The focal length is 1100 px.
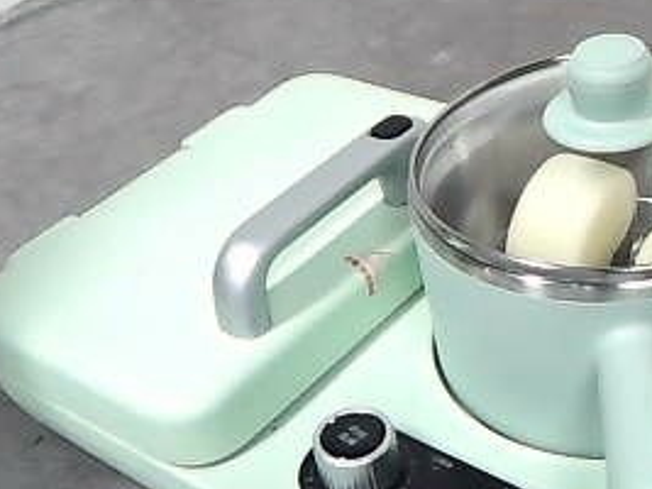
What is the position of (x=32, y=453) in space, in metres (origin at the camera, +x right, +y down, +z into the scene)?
(-0.149, 0.107, 0.562)

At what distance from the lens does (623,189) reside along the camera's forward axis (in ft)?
1.483

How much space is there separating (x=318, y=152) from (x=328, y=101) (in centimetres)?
5.6

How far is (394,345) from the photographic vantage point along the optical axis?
0.494 metres

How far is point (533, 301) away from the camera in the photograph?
0.382 metres

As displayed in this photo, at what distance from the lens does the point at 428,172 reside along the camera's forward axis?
445 mm

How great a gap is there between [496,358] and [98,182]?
0.436 meters

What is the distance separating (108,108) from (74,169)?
84 millimetres

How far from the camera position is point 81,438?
0.507m

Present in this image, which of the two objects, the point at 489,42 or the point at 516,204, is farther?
the point at 489,42

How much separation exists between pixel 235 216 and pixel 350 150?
2.94 inches

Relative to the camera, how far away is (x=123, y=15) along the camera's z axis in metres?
1.005

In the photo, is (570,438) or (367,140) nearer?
(570,438)

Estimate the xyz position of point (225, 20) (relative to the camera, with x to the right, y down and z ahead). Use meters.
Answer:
(-0.083, -0.185, 0.957)

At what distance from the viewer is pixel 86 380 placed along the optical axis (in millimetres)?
471

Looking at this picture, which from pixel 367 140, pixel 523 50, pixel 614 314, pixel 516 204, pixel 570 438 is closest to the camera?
pixel 614 314

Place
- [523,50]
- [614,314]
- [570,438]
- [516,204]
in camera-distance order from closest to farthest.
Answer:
[614,314] → [570,438] → [516,204] → [523,50]

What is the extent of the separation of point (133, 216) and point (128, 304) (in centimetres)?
7.3

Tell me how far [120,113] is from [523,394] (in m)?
0.520

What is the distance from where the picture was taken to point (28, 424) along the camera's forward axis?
583 millimetres

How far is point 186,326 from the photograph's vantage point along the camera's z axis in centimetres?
47.8

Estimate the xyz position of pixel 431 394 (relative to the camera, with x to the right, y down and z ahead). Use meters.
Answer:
(0.045, 0.064, 0.465)

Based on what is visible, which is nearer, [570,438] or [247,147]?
[570,438]
